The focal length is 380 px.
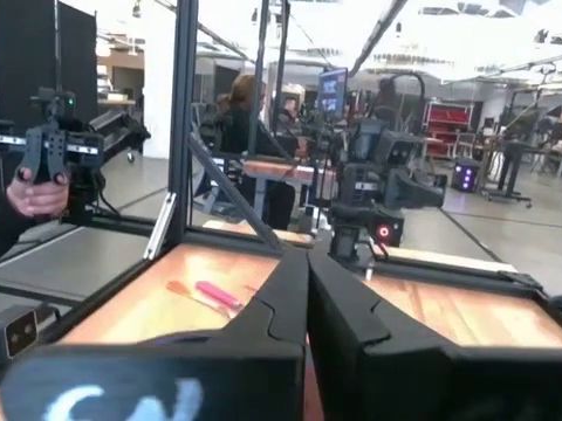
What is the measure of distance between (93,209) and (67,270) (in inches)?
54.42

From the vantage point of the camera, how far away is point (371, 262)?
77.6cm

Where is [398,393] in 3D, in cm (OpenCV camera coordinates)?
(1.5, 2.3, 4.8)

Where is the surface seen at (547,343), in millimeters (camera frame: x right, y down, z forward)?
(399, 199, 580)

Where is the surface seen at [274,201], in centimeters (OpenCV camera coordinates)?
(-3.6, -4.7, 196.8)

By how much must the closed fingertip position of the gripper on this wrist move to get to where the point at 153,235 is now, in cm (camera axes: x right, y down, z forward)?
(-25.2, 3.1, 61.1)

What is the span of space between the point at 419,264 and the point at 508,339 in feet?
0.786

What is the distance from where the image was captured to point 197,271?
26.71 inches

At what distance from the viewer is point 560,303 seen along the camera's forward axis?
67.9 centimetres

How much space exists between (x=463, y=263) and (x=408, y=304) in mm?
259

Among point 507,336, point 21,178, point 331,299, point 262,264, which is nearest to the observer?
point 331,299

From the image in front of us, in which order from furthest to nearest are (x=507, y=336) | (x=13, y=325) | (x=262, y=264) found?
(x=262, y=264) > (x=507, y=336) > (x=13, y=325)

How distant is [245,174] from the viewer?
1.868m

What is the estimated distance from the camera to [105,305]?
54.1cm

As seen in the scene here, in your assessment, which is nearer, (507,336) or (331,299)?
(331,299)

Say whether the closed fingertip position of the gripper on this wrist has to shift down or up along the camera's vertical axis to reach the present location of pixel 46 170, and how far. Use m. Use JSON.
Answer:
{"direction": "up", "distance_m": 0.074}

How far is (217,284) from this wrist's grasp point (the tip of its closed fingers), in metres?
0.551

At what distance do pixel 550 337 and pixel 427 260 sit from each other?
0.865ft

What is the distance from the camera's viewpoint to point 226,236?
81.1 cm

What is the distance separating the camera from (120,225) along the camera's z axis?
83.0 centimetres

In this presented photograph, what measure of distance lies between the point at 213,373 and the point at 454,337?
62.1 cm

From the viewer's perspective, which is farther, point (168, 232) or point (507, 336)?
point (168, 232)

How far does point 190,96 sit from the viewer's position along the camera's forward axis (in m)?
0.715

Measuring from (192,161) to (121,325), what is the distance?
0.375 metres

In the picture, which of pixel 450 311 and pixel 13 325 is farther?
pixel 450 311

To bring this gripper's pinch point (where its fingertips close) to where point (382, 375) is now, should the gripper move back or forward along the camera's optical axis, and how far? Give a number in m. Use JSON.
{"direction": "back", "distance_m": 0.056}

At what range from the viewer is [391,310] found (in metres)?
0.071
